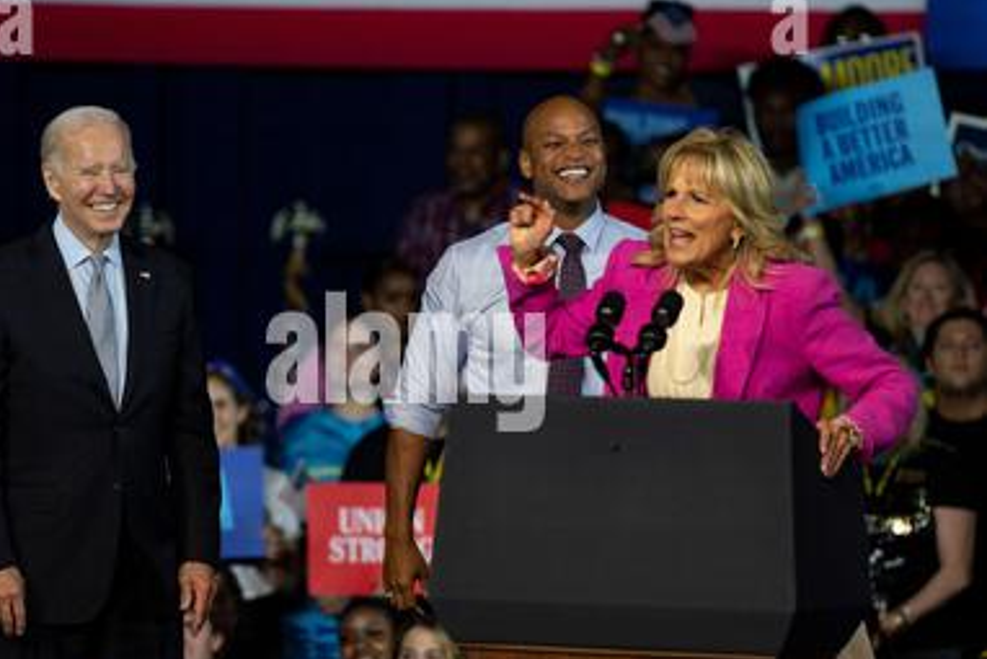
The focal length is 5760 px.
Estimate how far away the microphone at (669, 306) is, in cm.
910.9
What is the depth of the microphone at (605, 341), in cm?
909.4
